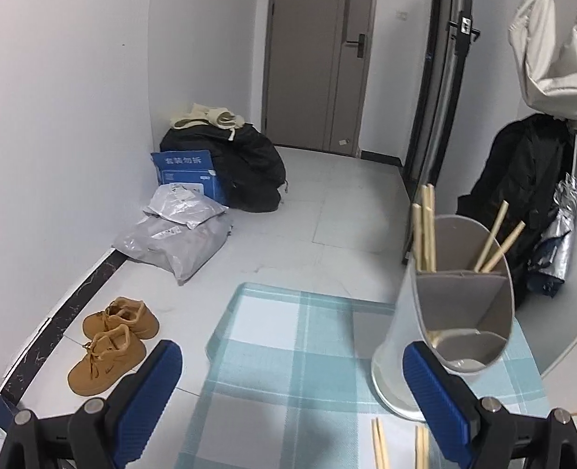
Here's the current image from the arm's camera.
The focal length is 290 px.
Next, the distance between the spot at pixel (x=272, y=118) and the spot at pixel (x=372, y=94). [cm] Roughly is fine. The estimated distance from the spot at pixel (x=372, y=94) to the spot at pixel (x=272, y=118) is 89 centimetres.
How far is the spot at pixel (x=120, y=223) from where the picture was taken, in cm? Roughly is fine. From the lens, the spot at pixel (x=120, y=223) is about 103 centimetres away.
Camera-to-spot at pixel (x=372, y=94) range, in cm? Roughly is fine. The camera sees the spot at pixel (x=372, y=94) at a depth of 213 centimetres.
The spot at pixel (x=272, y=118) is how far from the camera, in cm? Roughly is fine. Along the camera's viewing axis, the spot at pixel (x=272, y=118) is 244 centimetres out.
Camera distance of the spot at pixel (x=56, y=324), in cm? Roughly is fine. The photo places the spot at pixel (x=56, y=324) at a depth of 69 centimetres.
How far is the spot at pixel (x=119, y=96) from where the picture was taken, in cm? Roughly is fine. The spot at pixel (x=119, y=96) lies at roughly 86 centimetres from the camera.
